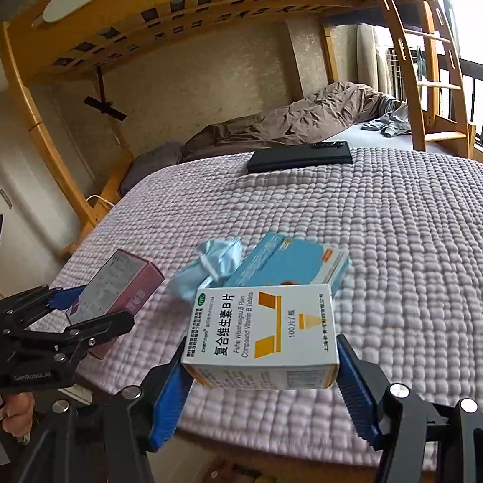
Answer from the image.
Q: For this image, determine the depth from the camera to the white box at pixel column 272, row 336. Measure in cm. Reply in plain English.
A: It's about 9.6 cm away.
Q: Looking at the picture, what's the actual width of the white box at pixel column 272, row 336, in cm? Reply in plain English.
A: I'd put it at 5.7 cm.
